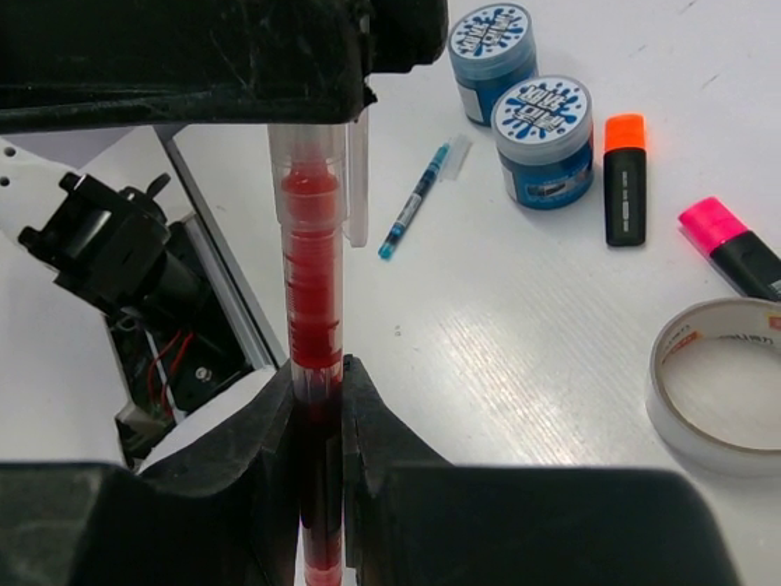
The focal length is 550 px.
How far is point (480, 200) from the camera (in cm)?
43.1
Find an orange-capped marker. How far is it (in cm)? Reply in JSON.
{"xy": [623, 139], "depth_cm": 38.9}
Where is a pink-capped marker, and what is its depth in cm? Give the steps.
Pixel: (745, 260)
Edges: (719, 268), (753, 234)
Apparent span = √((753 - 719)² + (268 - 234)²) = 48 px
Real span ≈ 2.8 cm
Depth = focal length · real span / apparent span = 550 · 2.8 / 48 = 32.1 cm
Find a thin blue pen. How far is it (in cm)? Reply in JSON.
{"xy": [431, 174], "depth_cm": 45.7}
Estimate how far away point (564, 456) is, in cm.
32.4
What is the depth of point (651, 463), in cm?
30.5
